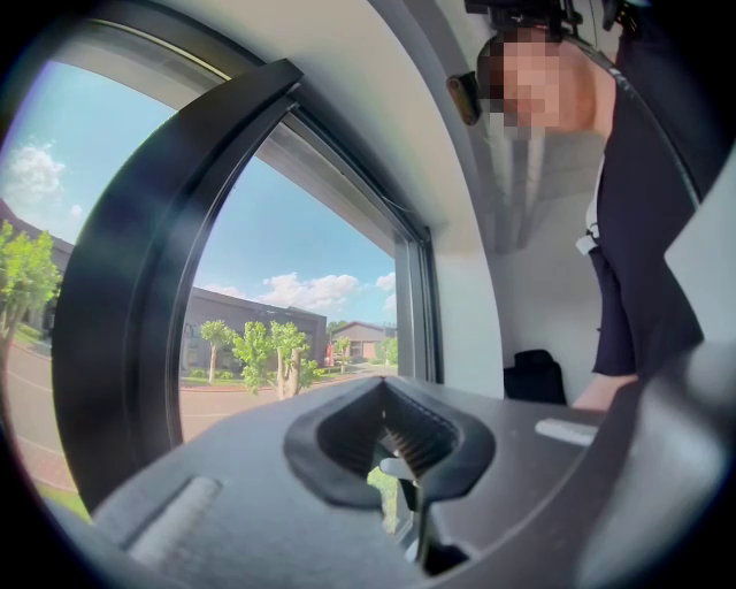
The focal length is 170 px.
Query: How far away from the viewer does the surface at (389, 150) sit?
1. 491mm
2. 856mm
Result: 1.
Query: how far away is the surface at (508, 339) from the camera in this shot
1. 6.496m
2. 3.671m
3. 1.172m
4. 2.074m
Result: 3.
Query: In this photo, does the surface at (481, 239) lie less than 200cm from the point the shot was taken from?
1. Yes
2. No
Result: 1.
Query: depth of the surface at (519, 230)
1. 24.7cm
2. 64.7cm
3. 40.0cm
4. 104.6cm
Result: 4.
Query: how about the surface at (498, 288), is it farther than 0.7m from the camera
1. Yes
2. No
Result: 1.
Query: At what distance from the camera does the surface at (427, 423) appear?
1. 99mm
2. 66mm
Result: 2.
